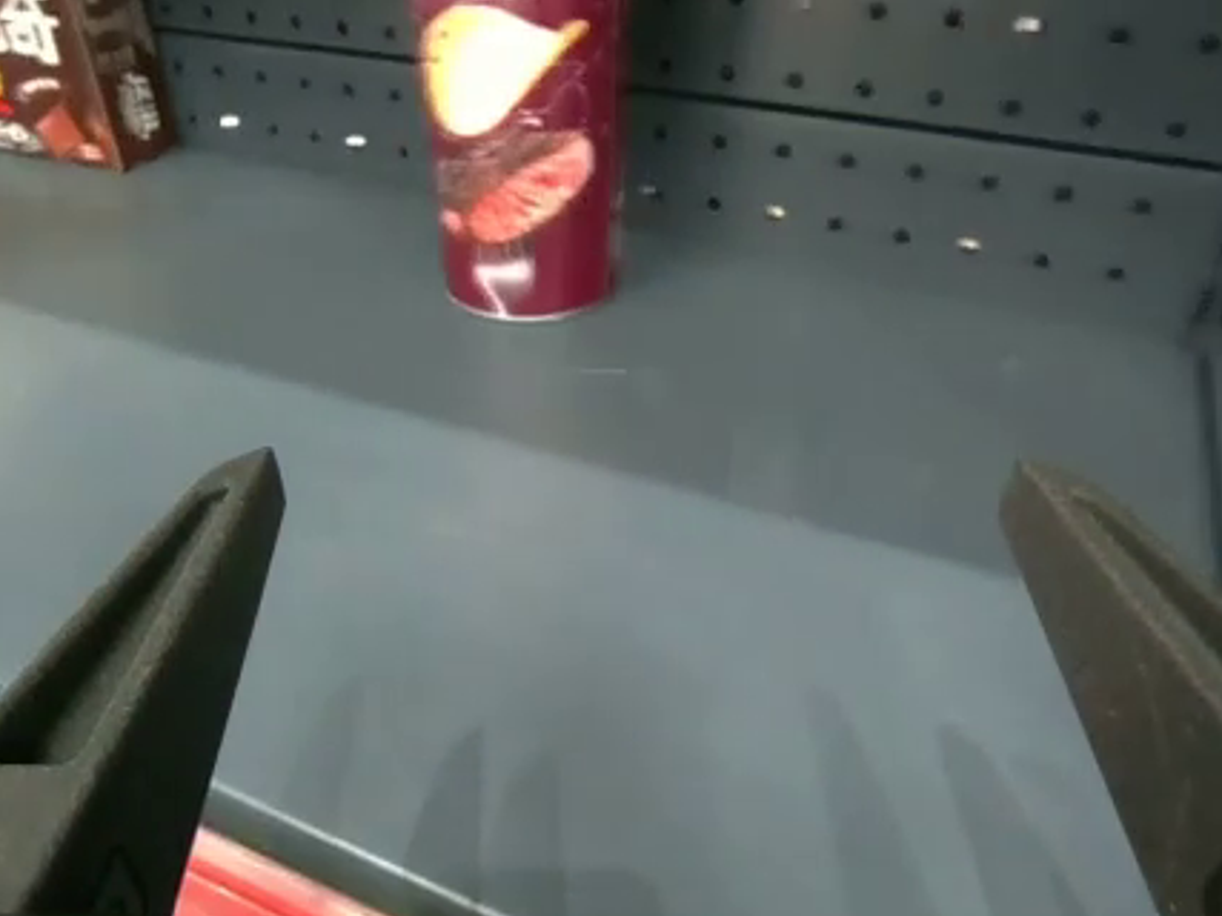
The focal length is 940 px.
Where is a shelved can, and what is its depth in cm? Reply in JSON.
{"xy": [519, 52], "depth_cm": 29.7}
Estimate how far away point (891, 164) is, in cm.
36.8
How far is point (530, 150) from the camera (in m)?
0.32
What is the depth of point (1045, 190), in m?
0.35
